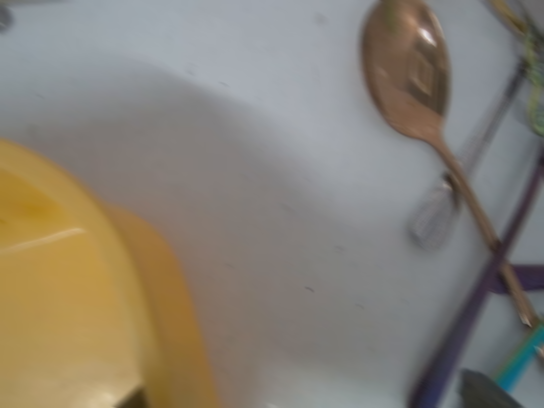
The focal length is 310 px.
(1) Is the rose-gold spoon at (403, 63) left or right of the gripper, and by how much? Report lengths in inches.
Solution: right: 1.8
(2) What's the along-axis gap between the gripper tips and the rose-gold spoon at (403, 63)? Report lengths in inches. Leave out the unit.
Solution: 3.6
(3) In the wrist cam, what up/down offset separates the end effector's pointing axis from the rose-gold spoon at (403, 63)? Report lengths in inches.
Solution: up: 3.1
